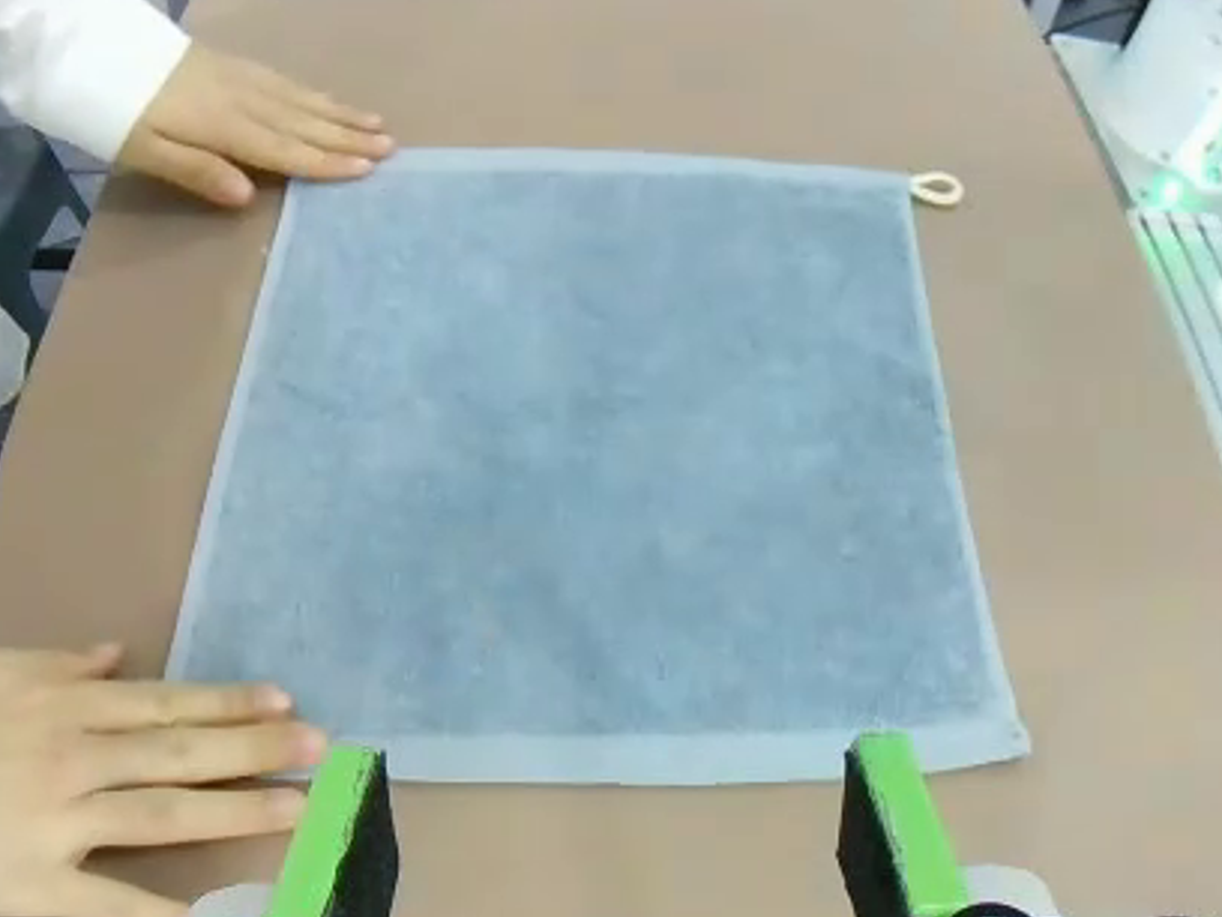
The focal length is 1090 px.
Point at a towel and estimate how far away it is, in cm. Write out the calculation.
Position in the image: (582, 492)
Edge pixels: (217, 461), (957, 473)
Span in the image = √((957 − 217)² + (473 − 461)²) = 740 px
True span ≈ 33.3 cm
Depth = focal length × true span ÷ span in the image = 1090 × 33.3 ÷ 740 = 49.0 cm
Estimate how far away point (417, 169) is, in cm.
56.7
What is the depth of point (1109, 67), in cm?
86.3
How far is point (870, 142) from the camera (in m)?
0.604
